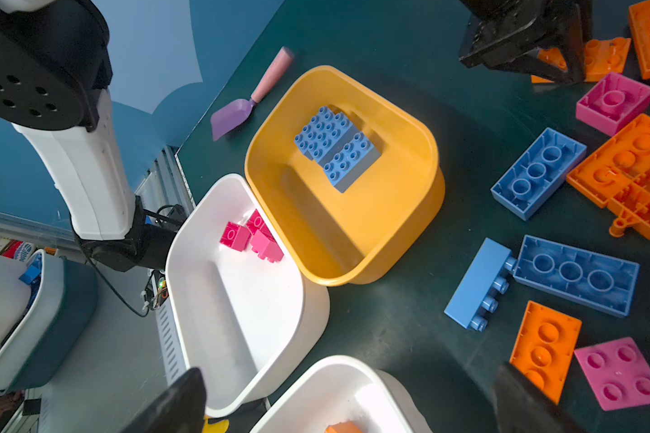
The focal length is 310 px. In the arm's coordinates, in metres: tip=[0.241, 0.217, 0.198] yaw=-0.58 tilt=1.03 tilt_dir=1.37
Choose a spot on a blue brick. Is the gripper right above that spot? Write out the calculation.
Blue brick: at (586, 277)
Where the gripper would land: (464, 372)
Gap right in the image: about 0.091 m
Gap up in the image: about 0.054 m
Image right, in the arm's axes = (cos(yaw), sin(yaw)) = (cos(-0.58), sin(-0.58)) = (0.836, -0.548)
Image up, in the arm's axes = (-sin(yaw), cos(yaw)) = (0.548, 0.836)
Move = gap right * image right + gap up * image up = 0.091 * (0.836, -0.548) + 0.054 * (0.548, 0.836) = (0.106, -0.005) m
Goal = tip + move = (0.241, 0.217) + (0.106, -0.005) = (0.347, 0.212) m
Distance to move = sqrt(0.106^2 + (-0.005)^2) = 0.106 m
Lined up (within 0.02 m)? 0.106 >= 0.02, so no
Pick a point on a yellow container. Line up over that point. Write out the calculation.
Yellow container: at (347, 234)
Where the gripper would land: (464, 372)
Gap right in the image: about -0.104 m
Gap up in the image: about 0.131 m
Image right, in the arm's axes = (cos(yaw), sin(yaw)) = (cos(-0.58), sin(-0.58)) = (0.836, -0.548)
Image up, in the arm's axes = (-sin(yaw), cos(yaw)) = (0.548, 0.836)
Move = gap right * image right + gap up * image up = -0.104 * (0.836, -0.548) + 0.131 * (0.548, 0.836) = (-0.015, 0.167) m
Goal = tip + move = (0.241, 0.217) + (-0.015, 0.167) = (0.226, 0.384) m
Distance to move = sqrt((-0.015)^2 + 0.167^2) = 0.168 m
Lined up before moving (within 0.02 m)? 0.168 >= 0.02, so no
